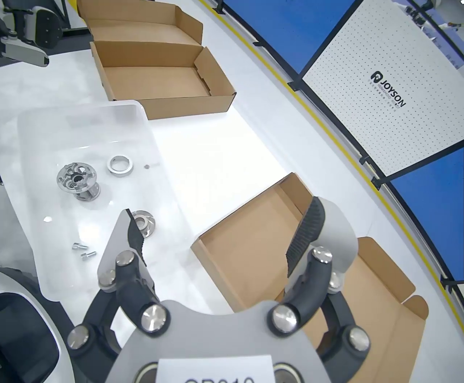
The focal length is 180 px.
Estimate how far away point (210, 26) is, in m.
1.691
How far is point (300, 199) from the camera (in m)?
0.460
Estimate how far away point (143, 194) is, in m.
0.351
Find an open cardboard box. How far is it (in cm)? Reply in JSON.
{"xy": [159, 79], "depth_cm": 49.1}
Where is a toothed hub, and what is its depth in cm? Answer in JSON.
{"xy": [78, 179], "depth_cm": 28.0}
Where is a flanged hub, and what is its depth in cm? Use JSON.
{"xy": [144, 221], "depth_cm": 33.0}
